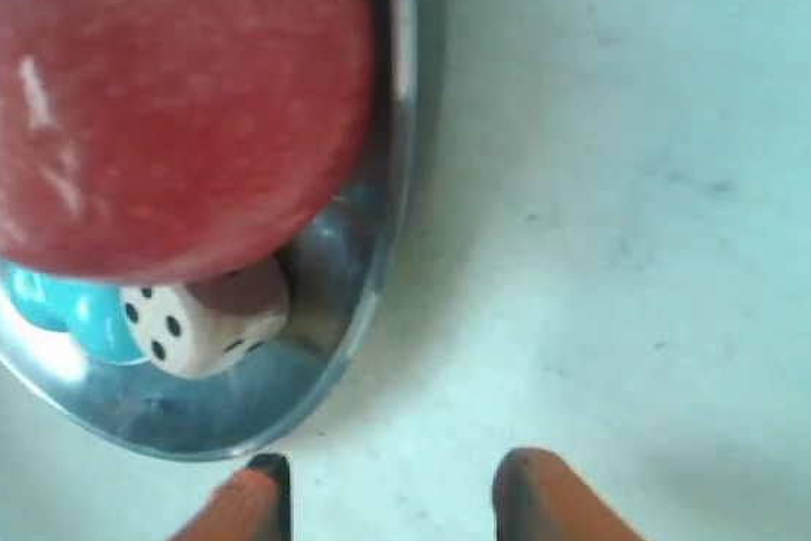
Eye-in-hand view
Would you say the die at (x=196, y=330) is less than 3 cm from the gripper's fingertips? Answer: No.
Can you tell me how I should move the hand, sideways, vertically and forward or back, to get to the red ball at (x=147, y=137)? Answer: Left: 3 cm, up: 6 cm, back: 0 cm.
